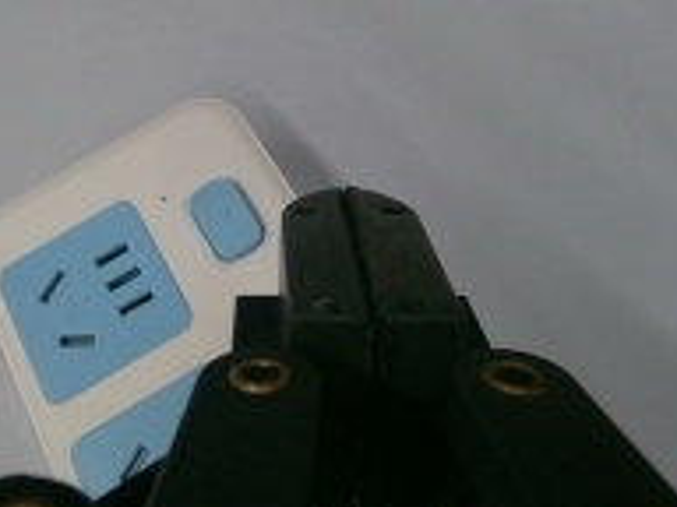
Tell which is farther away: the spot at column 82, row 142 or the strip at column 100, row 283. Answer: Comparing the spot at column 82, row 142 with the strip at column 100, row 283, the object at greater depth is the spot at column 82, row 142.
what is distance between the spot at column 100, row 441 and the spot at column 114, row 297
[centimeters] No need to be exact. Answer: In the real scene, the spot at column 100, row 441 and the spot at column 114, row 297 are separated by 3 cm, point to point.
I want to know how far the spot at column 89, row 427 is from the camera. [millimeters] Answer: The estimated depth of the spot at column 89, row 427 from the camera is 150 mm.
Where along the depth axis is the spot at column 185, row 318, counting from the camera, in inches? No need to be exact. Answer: The distance between the lens and the spot at column 185, row 318 is 6 in.
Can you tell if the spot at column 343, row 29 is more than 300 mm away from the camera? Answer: No.
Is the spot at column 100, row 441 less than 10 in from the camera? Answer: Yes.
